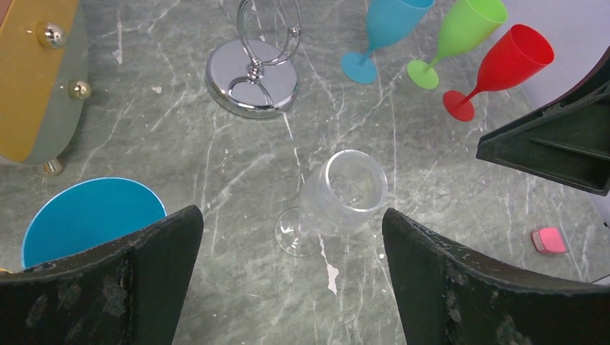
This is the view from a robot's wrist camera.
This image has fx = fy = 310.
Operator: Who is nearer to the camera, the blue cup at pixel (108, 206) or the cream rounded drawer box at pixel (45, 89)?
Robot: The blue cup.
Operator: Using depth, how far is the blue cup at pixel (108, 206) from the cream rounded drawer box at pixel (45, 89)? Roughly is fine.
Robot: Approx. 0.15 meters.
Operator: How wide should I open the fingers to get around the small pink block at pixel (547, 238)? Roughly is fine.
Robot: Approx. 0.05 meters.
